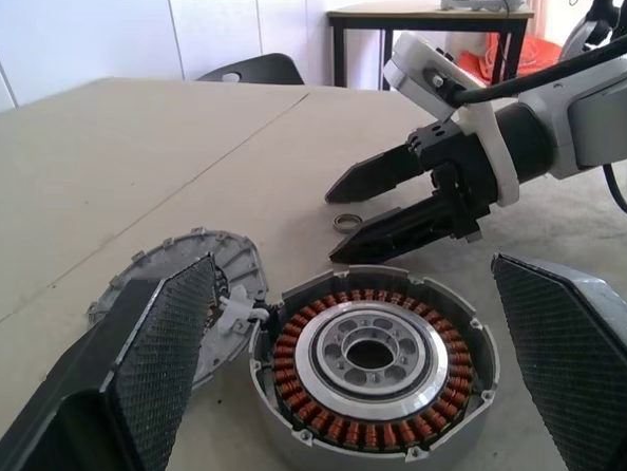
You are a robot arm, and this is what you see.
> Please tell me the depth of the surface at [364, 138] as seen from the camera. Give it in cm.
42.1 centimeters.
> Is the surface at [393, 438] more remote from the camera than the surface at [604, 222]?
No.
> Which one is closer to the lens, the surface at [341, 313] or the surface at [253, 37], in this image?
The surface at [341, 313].
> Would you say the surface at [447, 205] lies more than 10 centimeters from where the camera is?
Yes.
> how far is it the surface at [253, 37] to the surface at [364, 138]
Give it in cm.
82.0 centimeters.
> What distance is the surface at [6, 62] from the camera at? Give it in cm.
56.8 centimeters.
